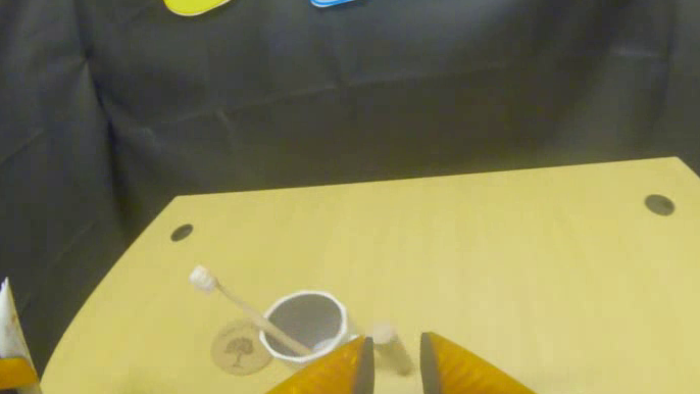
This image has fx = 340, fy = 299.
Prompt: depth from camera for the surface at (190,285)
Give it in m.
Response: Roughly 0.473 meters from the viewpoint.

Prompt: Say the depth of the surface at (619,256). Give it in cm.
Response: Estimated at 31.2 centimeters.

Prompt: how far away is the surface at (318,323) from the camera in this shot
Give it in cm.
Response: It's about 31.3 centimeters away.

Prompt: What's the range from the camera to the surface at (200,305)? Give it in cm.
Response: 43.1 centimeters from the camera.

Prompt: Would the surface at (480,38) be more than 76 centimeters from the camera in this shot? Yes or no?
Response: No.

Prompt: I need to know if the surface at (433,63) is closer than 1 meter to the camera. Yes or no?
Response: Yes.

